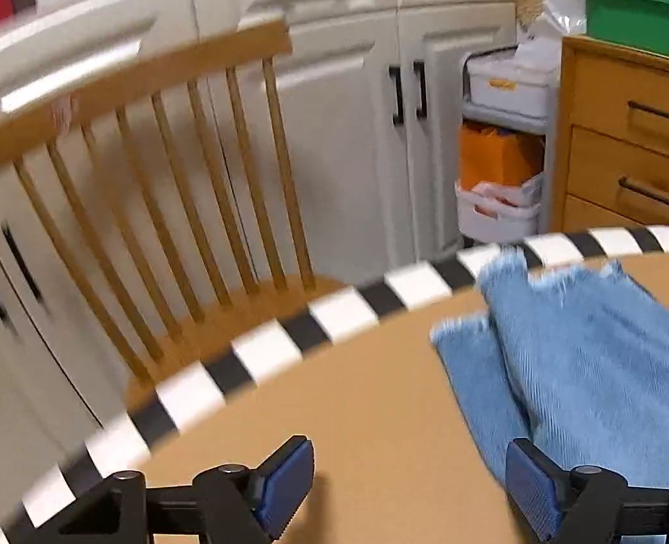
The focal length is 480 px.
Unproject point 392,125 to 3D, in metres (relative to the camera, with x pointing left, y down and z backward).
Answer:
(-0.117, -0.316, -1.015)

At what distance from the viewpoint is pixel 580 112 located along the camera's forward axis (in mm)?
726

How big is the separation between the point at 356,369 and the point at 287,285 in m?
0.60

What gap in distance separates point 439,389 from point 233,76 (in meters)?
0.61

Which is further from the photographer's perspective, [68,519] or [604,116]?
[604,116]

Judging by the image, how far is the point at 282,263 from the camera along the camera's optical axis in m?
0.84

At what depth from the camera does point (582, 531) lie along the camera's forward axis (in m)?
0.06

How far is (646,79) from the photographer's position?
23.54 inches

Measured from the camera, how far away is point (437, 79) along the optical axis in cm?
103.3

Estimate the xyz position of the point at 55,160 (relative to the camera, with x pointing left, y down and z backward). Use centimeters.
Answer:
(38.8, -16.0, -58.0)

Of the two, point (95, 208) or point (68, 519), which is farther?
point (95, 208)

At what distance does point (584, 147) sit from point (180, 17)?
71.3 cm

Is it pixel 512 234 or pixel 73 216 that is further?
pixel 512 234

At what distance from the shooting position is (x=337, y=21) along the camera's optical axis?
84.1cm

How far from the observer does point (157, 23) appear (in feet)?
2.19

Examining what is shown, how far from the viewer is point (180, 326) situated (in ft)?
2.53

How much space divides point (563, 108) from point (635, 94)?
142 millimetres
